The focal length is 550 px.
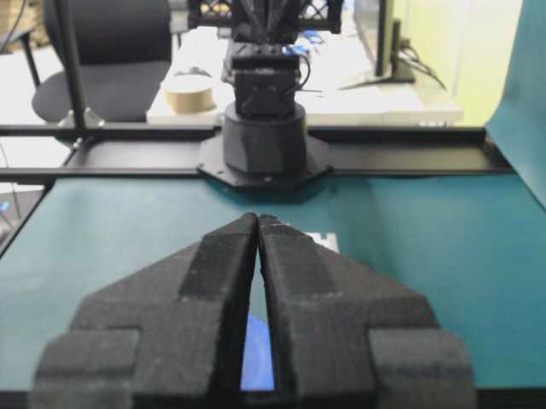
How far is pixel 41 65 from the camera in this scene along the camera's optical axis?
110.36 inches

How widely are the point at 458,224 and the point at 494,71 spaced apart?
3.910 feet

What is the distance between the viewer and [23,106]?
8.404 ft

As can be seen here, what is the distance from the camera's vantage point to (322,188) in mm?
720

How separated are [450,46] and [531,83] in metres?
1.361

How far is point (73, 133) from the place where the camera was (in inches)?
33.90

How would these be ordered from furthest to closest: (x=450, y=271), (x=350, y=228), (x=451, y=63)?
1. (x=451, y=63)
2. (x=350, y=228)
3. (x=450, y=271)

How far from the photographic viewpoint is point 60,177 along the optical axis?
750mm

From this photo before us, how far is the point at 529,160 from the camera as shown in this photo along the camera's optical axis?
72.0 cm

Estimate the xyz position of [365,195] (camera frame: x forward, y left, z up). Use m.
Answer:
(0.706, -0.122, 0.022)

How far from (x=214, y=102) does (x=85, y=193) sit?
17.32 inches

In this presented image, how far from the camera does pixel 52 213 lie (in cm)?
66.3

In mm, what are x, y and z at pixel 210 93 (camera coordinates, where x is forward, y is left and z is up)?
(1056, 113, 228)

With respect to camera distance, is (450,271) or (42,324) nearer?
(42,324)

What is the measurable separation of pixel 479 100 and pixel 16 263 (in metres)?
1.568

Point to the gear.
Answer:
(258,353)

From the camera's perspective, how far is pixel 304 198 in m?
0.695

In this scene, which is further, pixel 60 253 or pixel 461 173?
pixel 461 173
